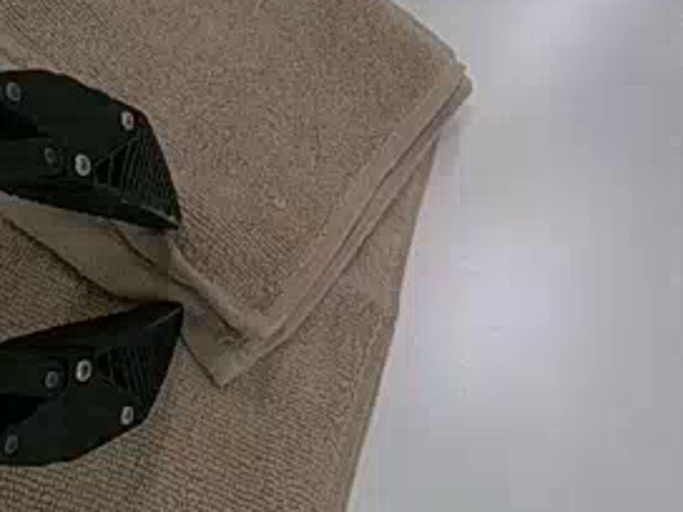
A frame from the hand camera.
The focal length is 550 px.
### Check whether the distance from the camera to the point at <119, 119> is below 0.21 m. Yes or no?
yes

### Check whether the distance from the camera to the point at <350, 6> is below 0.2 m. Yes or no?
no

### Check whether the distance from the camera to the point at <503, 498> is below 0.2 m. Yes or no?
no

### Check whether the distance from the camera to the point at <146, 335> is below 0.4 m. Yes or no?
yes

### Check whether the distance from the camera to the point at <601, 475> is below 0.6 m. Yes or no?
yes

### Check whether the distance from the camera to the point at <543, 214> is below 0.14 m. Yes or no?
no

